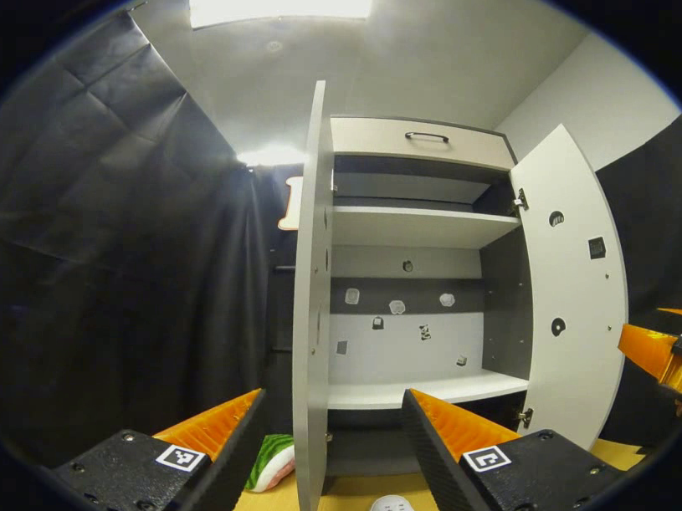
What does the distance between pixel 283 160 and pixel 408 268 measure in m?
0.767

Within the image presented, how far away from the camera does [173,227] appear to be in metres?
0.652

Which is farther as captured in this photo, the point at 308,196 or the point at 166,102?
the point at 166,102

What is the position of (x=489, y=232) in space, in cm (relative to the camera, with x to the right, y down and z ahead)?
(37.9, -7.1, 60.5)

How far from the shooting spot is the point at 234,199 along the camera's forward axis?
99.2 centimetres

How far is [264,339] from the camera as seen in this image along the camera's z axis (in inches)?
35.21

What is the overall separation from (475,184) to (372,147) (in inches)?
12.40

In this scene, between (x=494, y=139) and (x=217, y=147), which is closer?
(x=494, y=139)

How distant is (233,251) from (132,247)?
17.08 inches

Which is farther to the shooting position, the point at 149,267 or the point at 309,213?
the point at 149,267

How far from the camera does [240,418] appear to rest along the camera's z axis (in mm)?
99

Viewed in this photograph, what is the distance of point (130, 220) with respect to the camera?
0.490 meters

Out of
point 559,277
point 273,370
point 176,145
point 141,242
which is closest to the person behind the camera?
point 559,277

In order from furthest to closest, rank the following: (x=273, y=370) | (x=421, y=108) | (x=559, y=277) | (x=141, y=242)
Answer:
(x=421, y=108) > (x=273, y=370) > (x=141, y=242) > (x=559, y=277)

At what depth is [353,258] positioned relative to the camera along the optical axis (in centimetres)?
73.2

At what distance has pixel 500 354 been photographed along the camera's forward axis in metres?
0.557

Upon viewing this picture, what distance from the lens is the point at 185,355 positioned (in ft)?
1.994

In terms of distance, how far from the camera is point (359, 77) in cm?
146.8

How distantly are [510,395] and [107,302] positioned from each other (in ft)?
3.128

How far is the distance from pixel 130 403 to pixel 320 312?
1.814ft

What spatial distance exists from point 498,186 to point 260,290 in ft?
2.832

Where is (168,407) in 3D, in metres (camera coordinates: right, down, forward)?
(-0.458, 0.447, 0.484)

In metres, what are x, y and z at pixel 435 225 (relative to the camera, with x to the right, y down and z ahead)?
(0.219, -0.081, 0.589)
